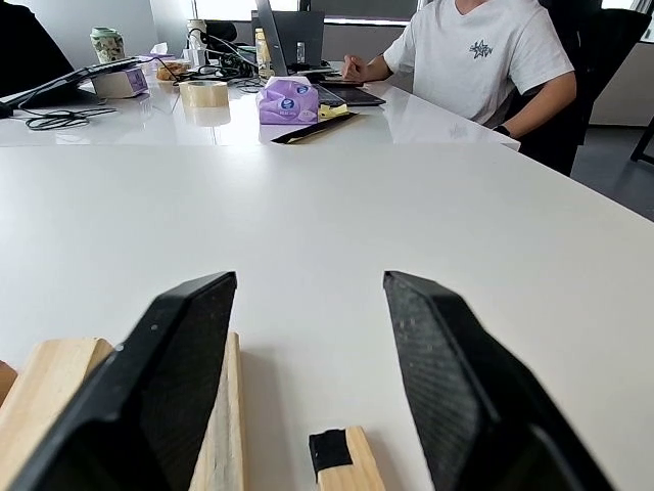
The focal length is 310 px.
- Need the purple tissue pack's length. Round it.
- 12 cm.
- I'm trying to figure out if the tape roll @ (198, 92) or the purple tissue pack is closer to the camera. Which?
- The purple tissue pack.
